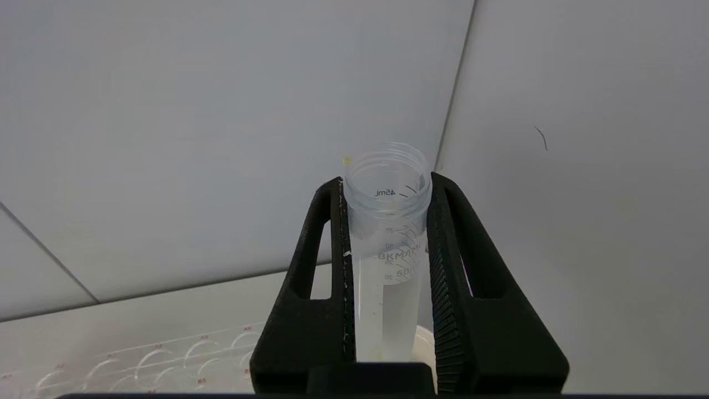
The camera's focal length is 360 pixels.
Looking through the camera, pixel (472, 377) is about 88 mm away.
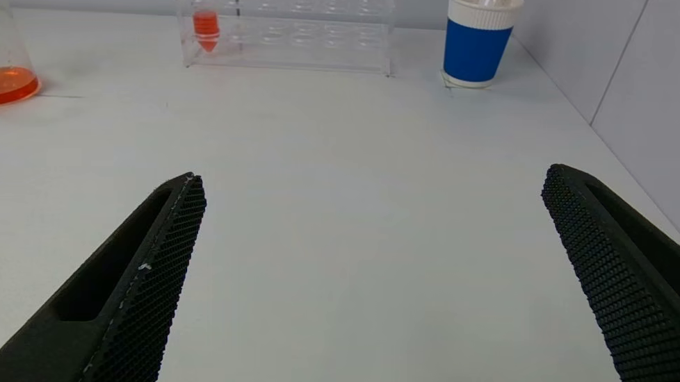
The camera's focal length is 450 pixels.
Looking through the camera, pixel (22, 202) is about 319 mm away.
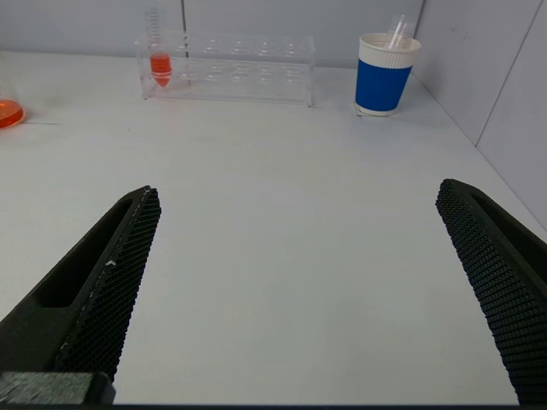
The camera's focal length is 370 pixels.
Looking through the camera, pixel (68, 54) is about 648 mm away.
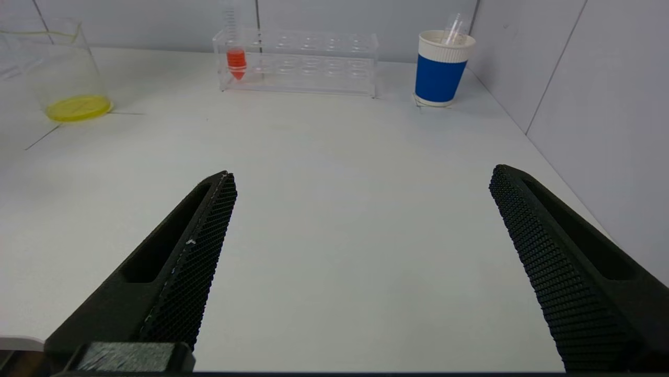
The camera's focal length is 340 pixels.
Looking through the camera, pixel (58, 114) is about 412 mm away.
